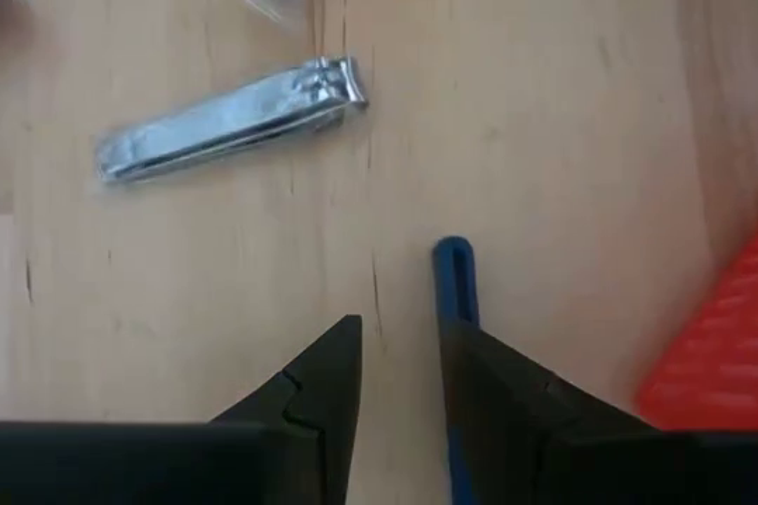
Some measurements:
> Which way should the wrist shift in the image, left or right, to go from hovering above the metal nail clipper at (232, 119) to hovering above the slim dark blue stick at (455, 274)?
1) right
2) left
1
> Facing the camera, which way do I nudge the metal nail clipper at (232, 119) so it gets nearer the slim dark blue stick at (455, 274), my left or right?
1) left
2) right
1
